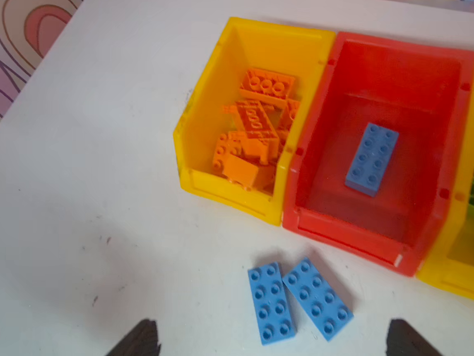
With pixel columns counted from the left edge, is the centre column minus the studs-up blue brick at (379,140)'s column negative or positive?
Negative
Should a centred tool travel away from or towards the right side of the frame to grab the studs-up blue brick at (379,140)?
Towards
